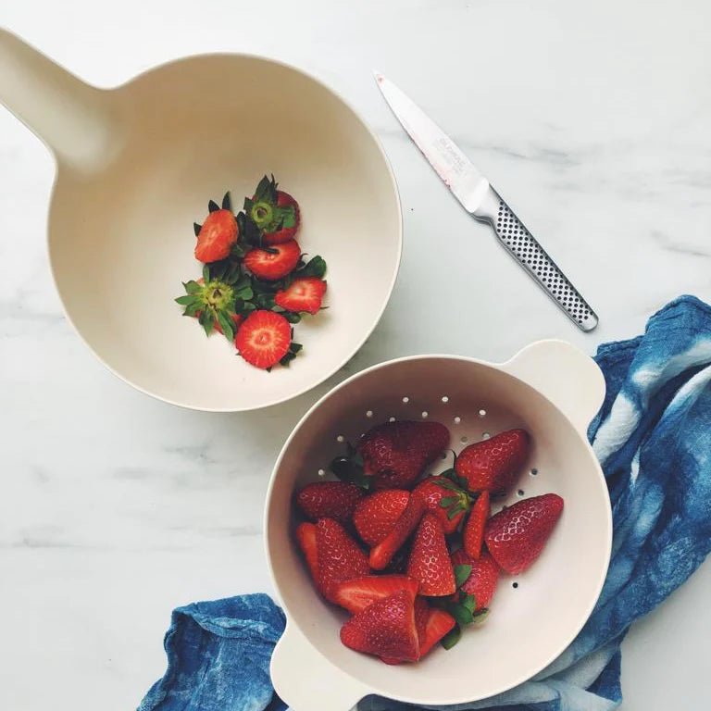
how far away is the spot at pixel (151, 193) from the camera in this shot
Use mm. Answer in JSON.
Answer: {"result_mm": 769}
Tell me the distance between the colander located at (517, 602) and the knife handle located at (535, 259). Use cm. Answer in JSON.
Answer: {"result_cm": 20.0}
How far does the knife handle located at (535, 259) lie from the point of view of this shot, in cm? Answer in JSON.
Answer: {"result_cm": 75.4}
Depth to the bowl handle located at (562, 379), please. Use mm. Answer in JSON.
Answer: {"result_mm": 666}
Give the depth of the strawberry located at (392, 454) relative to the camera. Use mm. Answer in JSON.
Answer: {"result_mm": 719}
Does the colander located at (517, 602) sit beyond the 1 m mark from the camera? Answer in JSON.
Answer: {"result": false}
